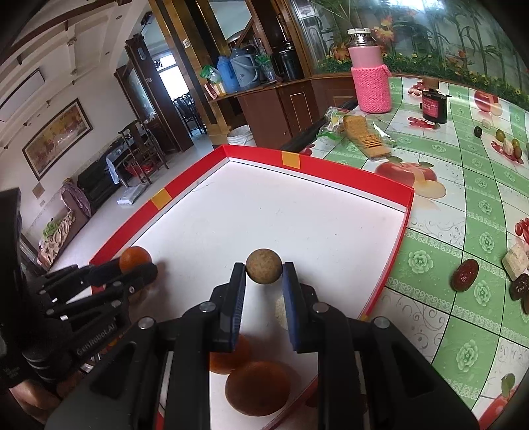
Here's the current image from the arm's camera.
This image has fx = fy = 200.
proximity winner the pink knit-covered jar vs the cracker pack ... the cracker pack
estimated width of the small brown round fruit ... 20 mm
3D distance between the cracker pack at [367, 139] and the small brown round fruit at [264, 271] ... 237 mm
